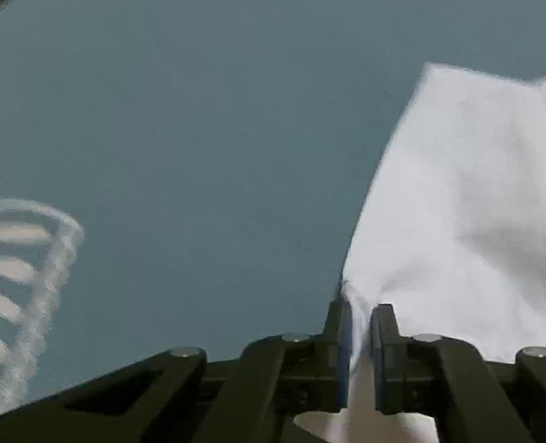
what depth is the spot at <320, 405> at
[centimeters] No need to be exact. 10 cm
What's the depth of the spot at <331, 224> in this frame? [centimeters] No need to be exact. 21 cm
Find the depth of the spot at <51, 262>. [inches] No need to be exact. 8 in
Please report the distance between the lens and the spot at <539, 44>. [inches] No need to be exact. 11 in
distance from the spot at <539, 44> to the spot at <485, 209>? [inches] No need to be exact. 7 in
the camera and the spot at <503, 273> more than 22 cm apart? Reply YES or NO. NO
